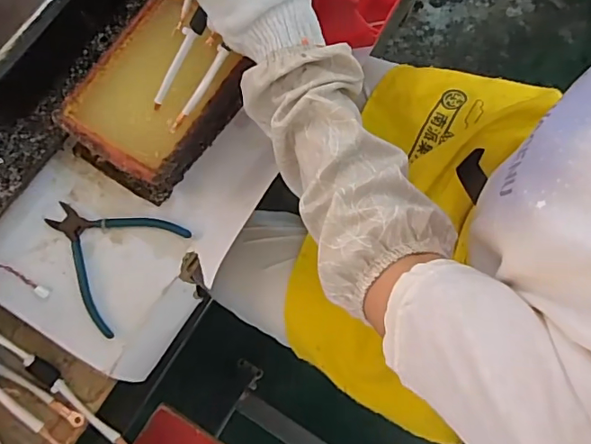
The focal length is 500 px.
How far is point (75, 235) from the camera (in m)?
0.519
